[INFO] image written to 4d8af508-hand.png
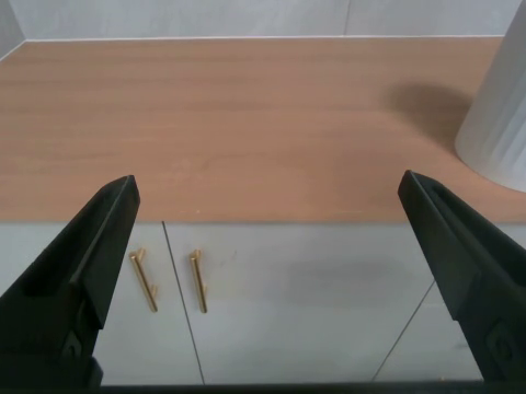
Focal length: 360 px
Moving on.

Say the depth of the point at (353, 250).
It's about 48.1cm away.

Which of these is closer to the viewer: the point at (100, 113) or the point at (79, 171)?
It looks like the point at (79, 171) is nearer.

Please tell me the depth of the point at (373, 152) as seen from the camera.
Depth: 50.8cm.

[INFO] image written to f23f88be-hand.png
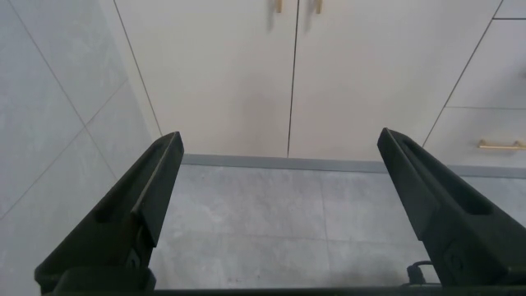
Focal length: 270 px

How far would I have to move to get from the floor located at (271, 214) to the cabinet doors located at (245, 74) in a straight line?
Around 43.8cm, point to point.

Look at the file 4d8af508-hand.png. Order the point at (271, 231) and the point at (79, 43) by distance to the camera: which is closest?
The point at (271, 231) is in front.

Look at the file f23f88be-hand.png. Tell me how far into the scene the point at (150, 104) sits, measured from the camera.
Close to 75.6cm.

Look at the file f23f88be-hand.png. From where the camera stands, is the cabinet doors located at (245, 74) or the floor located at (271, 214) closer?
It looks like the cabinet doors is nearer.

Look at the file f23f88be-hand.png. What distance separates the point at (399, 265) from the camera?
Estimated at 72.7cm.

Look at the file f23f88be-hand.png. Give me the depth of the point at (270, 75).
Roughly 67.4cm from the viewpoint.

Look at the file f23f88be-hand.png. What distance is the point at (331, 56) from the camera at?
It's about 63.1cm away.

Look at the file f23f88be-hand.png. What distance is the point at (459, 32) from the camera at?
About 57.6cm from the camera.

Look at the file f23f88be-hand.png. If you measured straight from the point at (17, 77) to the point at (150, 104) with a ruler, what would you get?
approx 36.7cm

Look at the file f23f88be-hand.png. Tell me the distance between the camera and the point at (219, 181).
It's about 95.1cm away.

